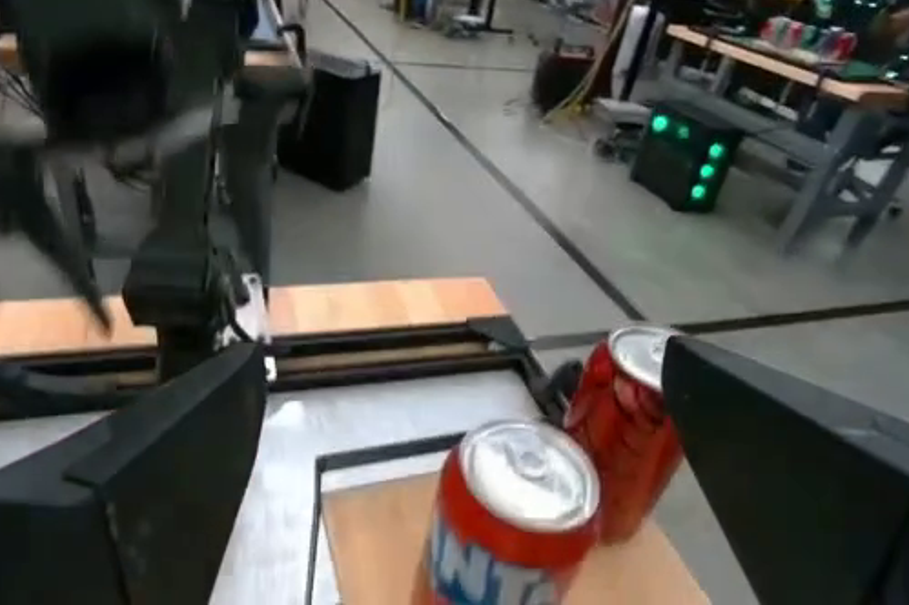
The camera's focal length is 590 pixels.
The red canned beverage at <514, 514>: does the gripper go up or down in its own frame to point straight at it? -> down
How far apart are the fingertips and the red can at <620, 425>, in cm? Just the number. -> 21.9
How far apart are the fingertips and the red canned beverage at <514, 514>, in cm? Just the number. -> 13.2
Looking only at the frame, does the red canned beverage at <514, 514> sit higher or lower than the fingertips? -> lower
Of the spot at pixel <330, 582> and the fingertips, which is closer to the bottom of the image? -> the spot at pixel <330, 582>
